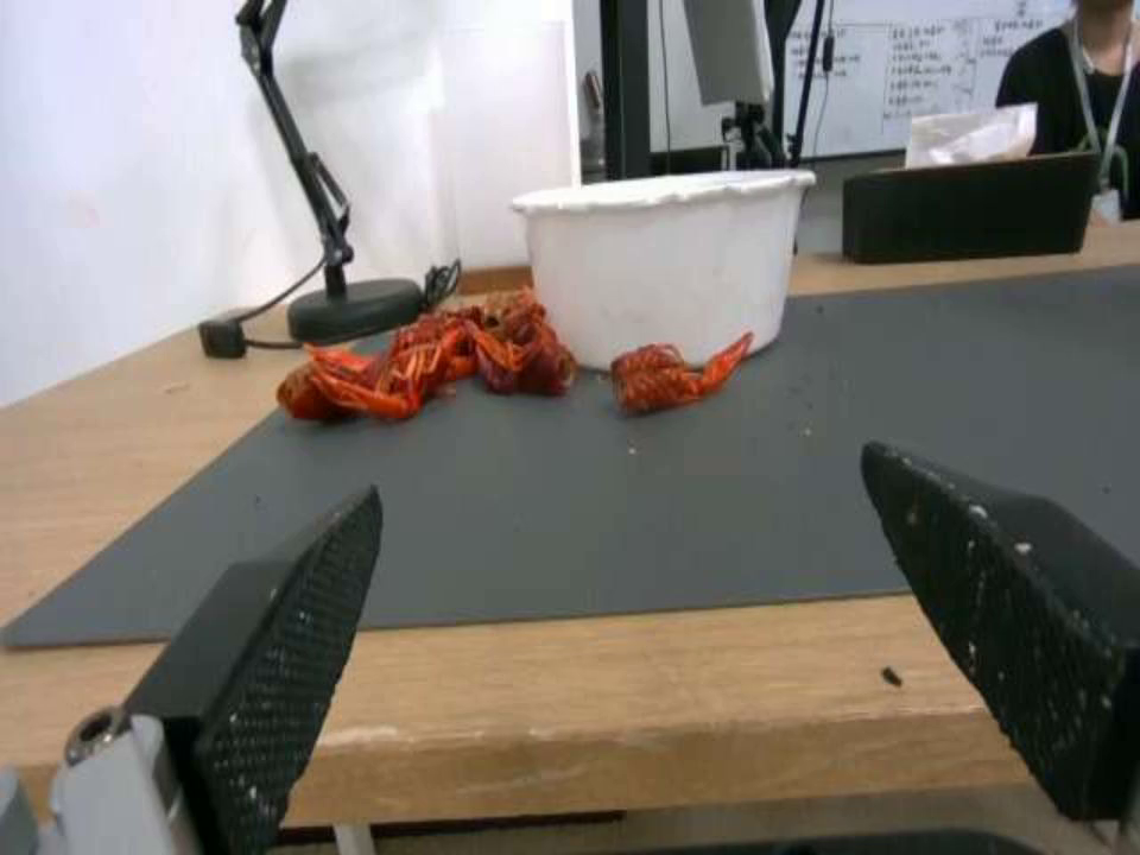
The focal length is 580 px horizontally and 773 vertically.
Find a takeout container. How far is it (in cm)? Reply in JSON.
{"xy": [678, 259], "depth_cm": 35.8}
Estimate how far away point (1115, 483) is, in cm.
23.0
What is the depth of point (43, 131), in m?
0.728
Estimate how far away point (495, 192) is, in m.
0.704
